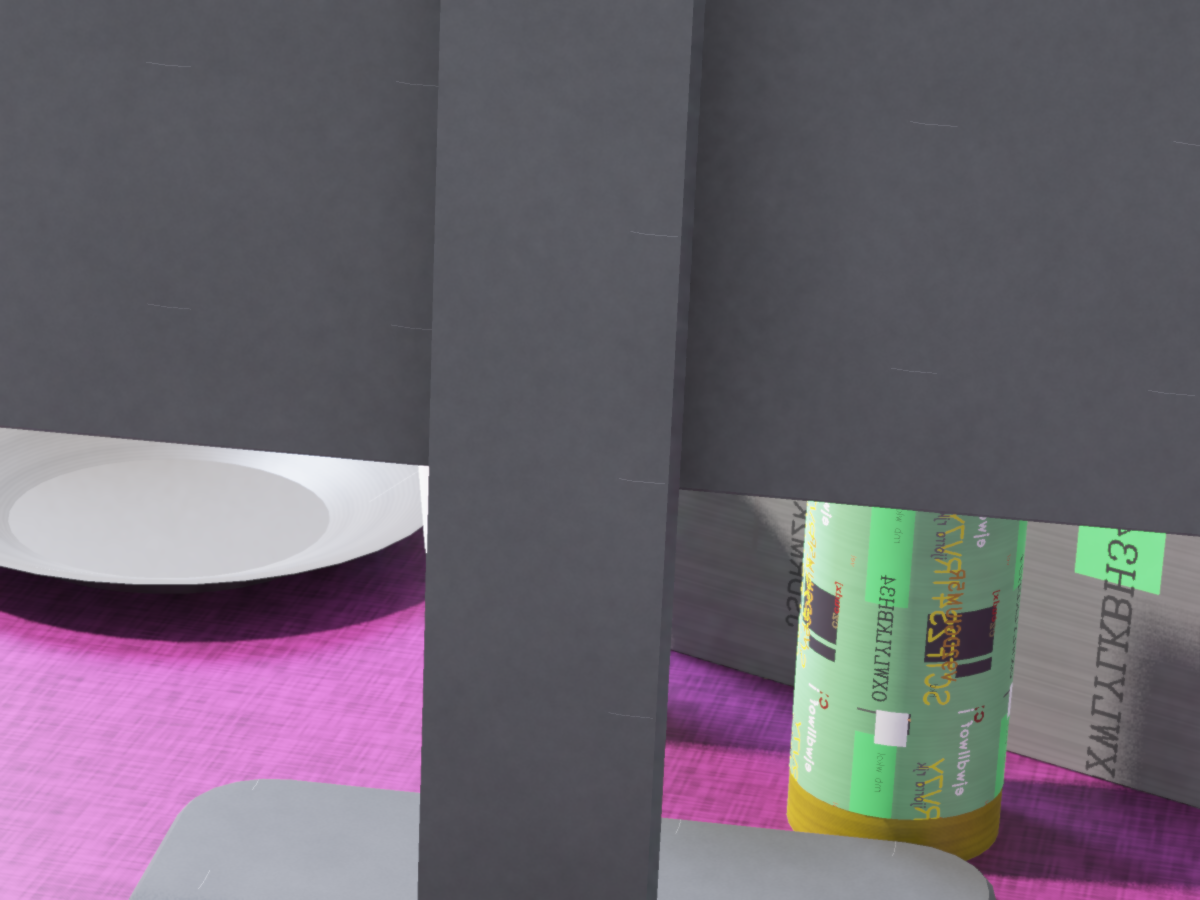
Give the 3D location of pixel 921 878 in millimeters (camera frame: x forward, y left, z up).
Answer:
(903, -85, -113)

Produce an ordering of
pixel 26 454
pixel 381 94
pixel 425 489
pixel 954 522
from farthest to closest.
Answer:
pixel 26 454 > pixel 425 489 > pixel 954 522 > pixel 381 94

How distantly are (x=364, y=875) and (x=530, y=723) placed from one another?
0.11m

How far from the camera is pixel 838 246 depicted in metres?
0.78

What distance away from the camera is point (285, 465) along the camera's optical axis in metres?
1.18

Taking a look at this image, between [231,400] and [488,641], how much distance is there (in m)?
0.09

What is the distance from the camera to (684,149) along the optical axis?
746mm

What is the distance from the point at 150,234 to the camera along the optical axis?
79.9cm

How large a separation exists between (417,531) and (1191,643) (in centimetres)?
29.3

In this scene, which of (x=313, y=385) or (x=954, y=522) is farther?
(x=954, y=522)

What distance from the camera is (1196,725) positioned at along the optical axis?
3.161ft

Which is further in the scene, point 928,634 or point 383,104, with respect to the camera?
point 928,634

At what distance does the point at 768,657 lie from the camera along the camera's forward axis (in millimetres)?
1038

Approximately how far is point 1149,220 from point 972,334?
48 millimetres

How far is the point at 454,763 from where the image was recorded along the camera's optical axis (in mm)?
806

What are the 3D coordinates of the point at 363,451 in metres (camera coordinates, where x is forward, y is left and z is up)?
(0.811, 0.056, 0.000)

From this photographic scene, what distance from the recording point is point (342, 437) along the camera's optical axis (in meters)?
0.81

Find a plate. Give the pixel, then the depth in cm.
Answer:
[190, 512], 113.8 cm
